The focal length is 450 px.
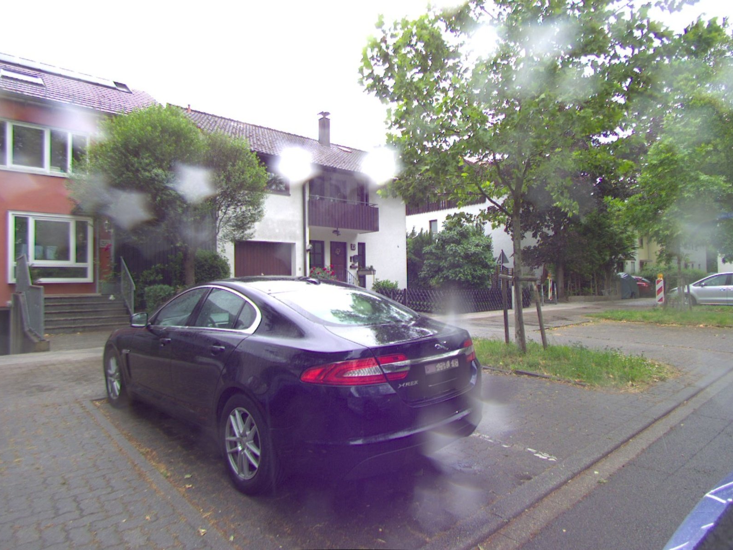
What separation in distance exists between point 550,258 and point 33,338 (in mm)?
22741

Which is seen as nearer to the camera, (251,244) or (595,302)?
(251,244)

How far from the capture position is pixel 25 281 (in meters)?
11.3

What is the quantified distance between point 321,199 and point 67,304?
9.27 m

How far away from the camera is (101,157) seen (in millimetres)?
10211

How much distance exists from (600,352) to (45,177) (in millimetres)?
15809

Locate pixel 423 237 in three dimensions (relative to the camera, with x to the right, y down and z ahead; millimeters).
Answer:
(3783, -2429, 30710)

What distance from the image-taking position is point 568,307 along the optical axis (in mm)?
20558

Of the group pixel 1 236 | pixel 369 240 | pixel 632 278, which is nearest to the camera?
pixel 1 236

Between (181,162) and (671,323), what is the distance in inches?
580

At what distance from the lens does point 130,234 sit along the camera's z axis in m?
11.2

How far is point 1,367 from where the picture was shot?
699 cm

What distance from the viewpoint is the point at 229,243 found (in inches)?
602

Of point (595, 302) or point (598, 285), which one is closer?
point (595, 302)

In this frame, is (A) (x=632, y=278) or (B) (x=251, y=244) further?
(A) (x=632, y=278)

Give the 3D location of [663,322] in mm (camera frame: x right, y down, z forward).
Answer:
(9147, 1410, 14272)

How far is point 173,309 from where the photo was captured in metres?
4.63

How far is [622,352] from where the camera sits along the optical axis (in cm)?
800

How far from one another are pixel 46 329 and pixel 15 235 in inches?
179

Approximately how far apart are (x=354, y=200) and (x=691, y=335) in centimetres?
1350

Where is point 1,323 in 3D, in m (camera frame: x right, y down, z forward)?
(-10.98, 1.41, 13.39)

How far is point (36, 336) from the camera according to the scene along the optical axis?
903cm

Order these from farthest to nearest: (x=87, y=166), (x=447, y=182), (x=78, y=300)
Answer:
(x=78, y=300)
(x=87, y=166)
(x=447, y=182)
